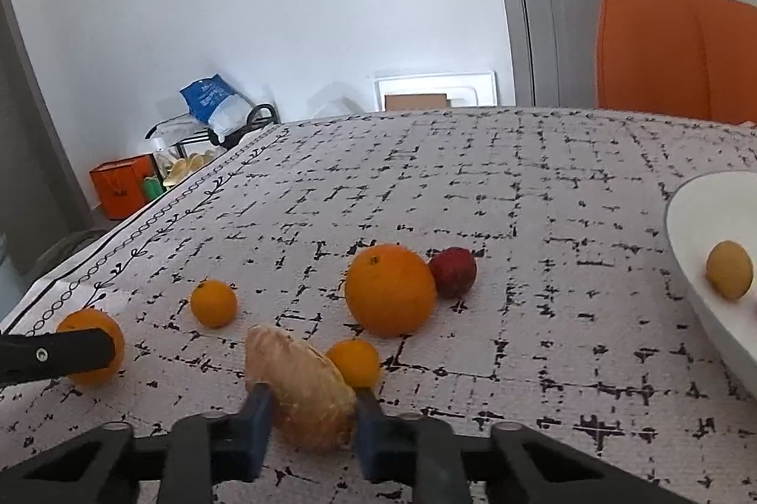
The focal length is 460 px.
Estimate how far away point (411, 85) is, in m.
1.557
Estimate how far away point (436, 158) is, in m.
0.346
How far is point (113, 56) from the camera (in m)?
1.934
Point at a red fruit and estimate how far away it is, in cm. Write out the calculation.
Pixel: (453, 268)
Edge pixels: (447, 250), (463, 295)
Size in the image = √((463 − 447)² + (295 − 250)²) = 48 px
True size ≈ 2.3 cm
Depth = focal length × true size ÷ size in the image = 460 × 2.3 ÷ 48 = 22.0 cm
